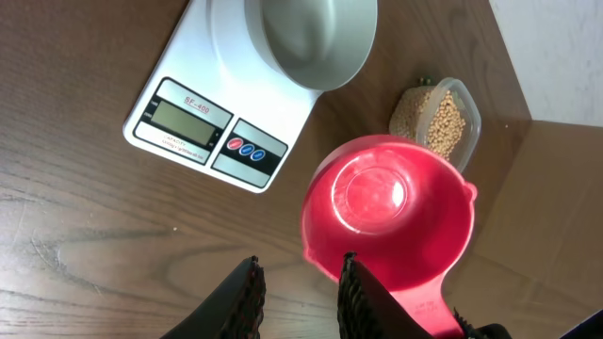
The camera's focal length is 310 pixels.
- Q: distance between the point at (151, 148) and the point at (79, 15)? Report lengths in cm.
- 10.5 centimeters
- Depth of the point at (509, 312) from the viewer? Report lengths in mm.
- 784 millimeters
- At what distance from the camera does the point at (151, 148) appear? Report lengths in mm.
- 255 millimeters
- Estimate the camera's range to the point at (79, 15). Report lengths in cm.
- 21.4 centimeters
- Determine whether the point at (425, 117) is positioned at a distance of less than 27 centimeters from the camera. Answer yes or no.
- no
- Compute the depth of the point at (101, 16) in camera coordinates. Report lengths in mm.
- 221 millimeters
